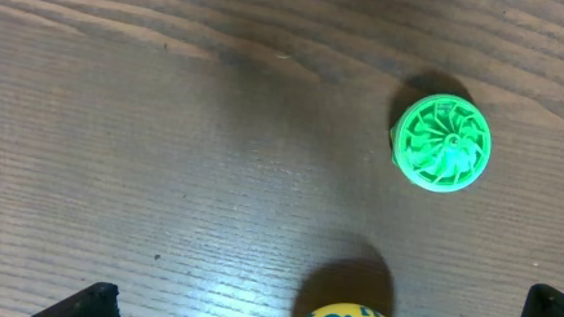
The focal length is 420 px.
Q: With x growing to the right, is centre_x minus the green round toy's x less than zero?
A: yes
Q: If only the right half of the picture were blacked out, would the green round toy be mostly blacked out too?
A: yes
